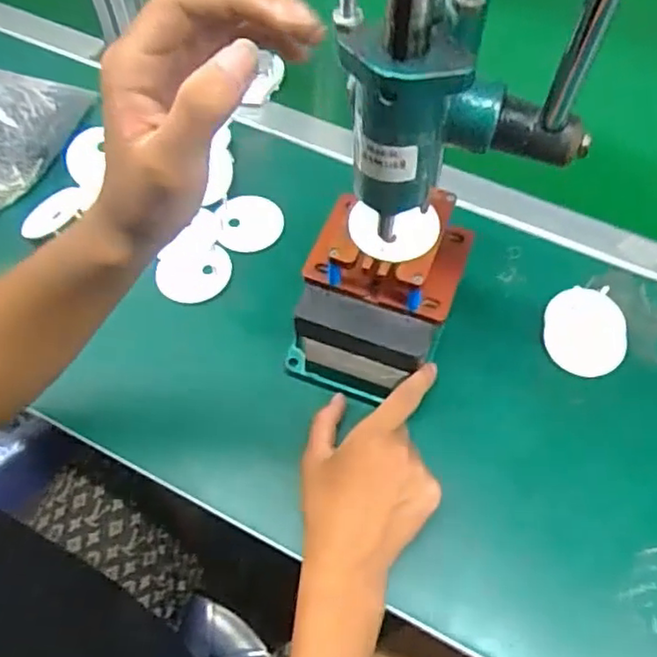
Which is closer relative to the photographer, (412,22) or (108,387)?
(412,22)

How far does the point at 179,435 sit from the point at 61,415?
0.093 metres

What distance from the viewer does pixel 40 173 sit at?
0.605 metres

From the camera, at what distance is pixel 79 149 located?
0.601 metres

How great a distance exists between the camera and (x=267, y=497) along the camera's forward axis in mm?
461

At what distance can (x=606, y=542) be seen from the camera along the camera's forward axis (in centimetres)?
45.0

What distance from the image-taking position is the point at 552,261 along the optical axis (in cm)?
56.7

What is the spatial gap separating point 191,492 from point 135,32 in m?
0.319

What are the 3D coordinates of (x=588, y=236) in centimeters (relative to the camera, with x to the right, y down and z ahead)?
(23.8, -8.4, 57.5)

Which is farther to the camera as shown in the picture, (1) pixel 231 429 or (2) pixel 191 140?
(1) pixel 231 429

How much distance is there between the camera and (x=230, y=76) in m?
0.244

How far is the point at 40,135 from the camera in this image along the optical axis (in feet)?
2.000

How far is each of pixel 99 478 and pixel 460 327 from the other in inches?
14.52

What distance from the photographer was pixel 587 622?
16.67 inches

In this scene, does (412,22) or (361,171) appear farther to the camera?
(361,171)

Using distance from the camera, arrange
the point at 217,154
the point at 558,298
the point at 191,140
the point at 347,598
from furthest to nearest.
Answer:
the point at 217,154 > the point at 558,298 > the point at 347,598 > the point at 191,140

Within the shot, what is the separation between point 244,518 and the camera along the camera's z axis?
1.482ft

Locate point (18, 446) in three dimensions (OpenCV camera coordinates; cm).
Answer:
(-31.9, 12.1, 66.4)

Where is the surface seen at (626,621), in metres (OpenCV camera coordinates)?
(0.200, 0.197, 0.424)

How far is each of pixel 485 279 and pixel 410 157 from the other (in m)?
0.249

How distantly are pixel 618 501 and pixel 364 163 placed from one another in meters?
0.313

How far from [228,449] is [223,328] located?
0.104 metres

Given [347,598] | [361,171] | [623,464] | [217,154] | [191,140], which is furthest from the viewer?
[217,154]
